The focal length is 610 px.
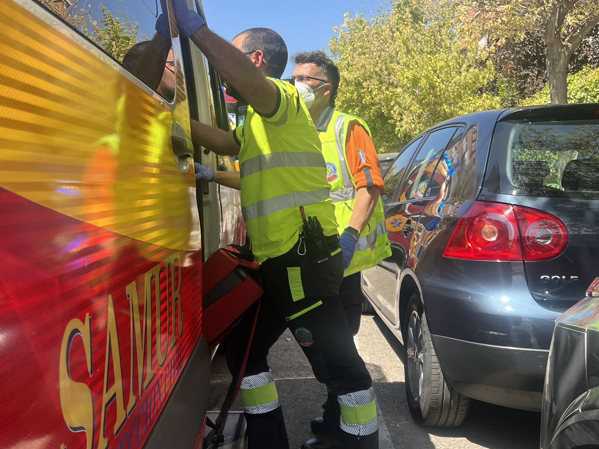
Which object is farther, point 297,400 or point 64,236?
point 297,400

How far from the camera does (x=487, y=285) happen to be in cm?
277

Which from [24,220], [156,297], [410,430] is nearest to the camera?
[24,220]

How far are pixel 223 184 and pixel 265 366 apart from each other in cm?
89

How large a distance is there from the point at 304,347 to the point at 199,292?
48cm

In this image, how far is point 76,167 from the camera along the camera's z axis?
1093 mm

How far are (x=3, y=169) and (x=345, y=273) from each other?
2351mm

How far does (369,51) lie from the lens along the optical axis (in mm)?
28670

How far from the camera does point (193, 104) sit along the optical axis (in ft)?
10.6

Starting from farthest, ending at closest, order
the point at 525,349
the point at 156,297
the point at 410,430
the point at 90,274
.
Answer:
the point at 410,430 → the point at 525,349 → the point at 156,297 → the point at 90,274

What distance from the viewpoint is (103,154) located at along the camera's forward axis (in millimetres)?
1250

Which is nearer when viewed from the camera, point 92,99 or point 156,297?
point 92,99

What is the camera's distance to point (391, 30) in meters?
30.1

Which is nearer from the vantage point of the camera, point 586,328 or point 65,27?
point 65,27

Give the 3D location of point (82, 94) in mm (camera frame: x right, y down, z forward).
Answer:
(-423, -253, 1179)

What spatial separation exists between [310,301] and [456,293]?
2.92 feet

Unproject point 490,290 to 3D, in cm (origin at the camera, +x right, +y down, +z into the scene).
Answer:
(84, 29, 276)

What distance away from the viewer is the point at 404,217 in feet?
12.6

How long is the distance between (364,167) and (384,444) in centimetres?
145

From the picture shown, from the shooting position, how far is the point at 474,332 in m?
2.77

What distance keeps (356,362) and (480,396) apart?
2.59ft

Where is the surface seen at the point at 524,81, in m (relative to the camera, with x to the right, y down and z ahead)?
(8.34, -5.33, 23.16)

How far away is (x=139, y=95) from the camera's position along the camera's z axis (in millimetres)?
1591
